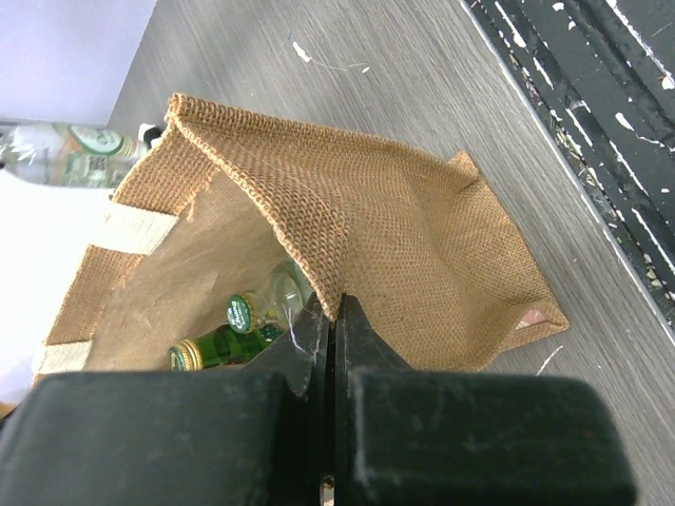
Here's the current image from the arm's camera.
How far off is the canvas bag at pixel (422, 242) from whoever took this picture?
Close to 20.7 cm.
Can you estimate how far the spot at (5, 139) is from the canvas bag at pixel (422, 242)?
Roughly 41.6 cm.
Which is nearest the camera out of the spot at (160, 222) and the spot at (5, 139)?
Should be the spot at (160, 222).
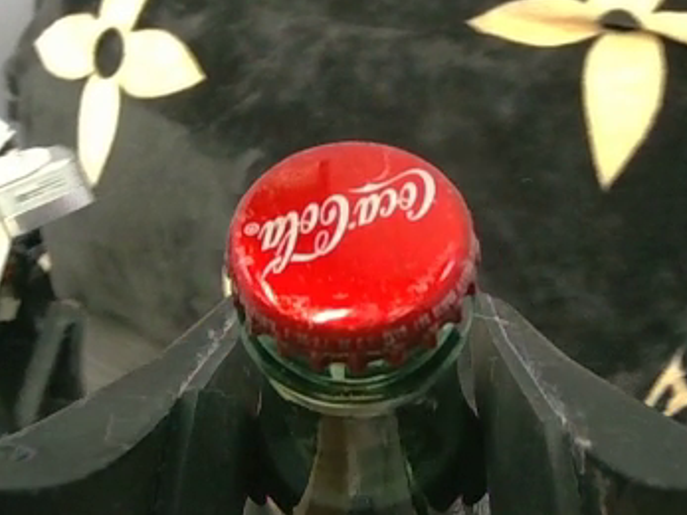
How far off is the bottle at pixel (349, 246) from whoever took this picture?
Close to 10.2 cm.
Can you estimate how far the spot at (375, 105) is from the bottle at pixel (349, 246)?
Roughly 36.5 cm.
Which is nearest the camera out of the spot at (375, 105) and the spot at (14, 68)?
Should be the spot at (375, 105).
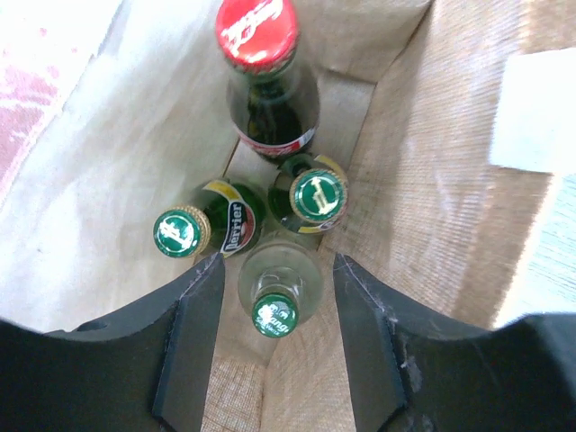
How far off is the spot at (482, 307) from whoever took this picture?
Close to 12.3 cm.
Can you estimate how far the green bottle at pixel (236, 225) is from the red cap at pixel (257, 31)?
Roughly 13.9 cm.
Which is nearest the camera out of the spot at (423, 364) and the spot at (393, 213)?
Should be the spot at (423, 364).
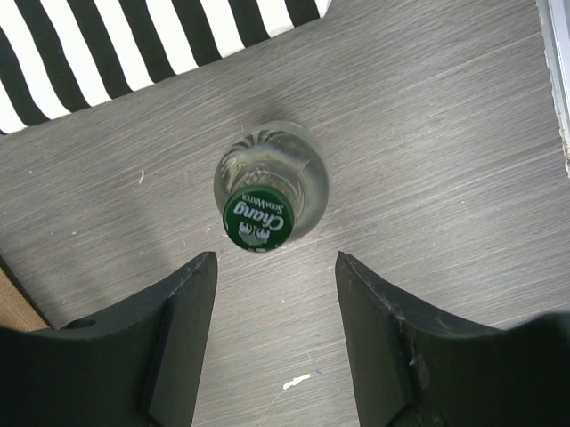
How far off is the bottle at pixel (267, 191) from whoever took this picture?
Close to 12.6 cm.
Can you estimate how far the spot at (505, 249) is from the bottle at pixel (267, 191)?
Roughly 26.3 cm.
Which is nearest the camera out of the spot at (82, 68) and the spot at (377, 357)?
Should be the spot at (377, 357).
